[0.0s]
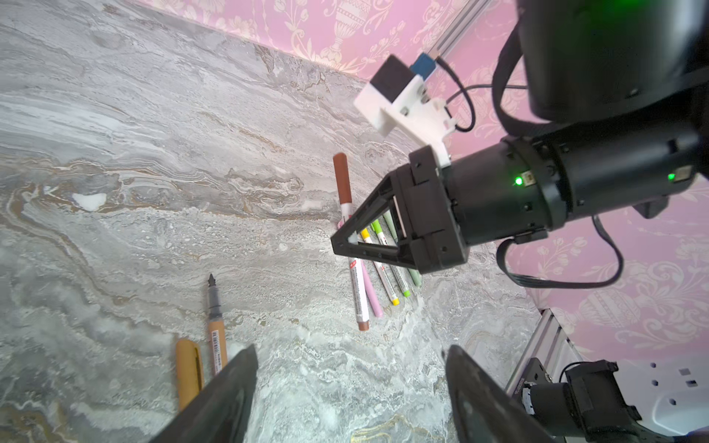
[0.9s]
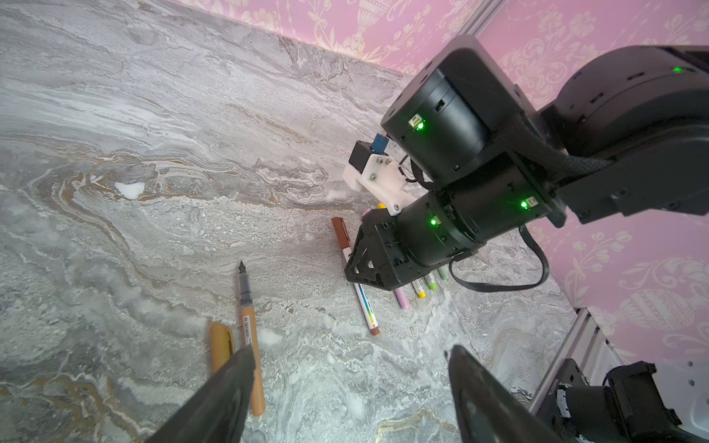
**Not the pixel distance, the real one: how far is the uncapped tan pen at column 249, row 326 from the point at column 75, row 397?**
10.9 cm.

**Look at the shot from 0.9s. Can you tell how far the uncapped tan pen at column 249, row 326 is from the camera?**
22.1 cm.

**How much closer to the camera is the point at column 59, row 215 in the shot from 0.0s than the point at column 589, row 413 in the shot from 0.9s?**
13.9 cm.

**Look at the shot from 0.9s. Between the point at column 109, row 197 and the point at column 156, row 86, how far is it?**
15.1 cm.

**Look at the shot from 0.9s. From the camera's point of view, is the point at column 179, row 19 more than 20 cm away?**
Yes.

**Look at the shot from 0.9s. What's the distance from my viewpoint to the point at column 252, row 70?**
39.9 cm.

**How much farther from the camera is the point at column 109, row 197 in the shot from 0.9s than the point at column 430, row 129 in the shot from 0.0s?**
3.0 cm.

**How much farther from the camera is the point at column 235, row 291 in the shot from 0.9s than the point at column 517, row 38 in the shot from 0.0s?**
10.4 cm.

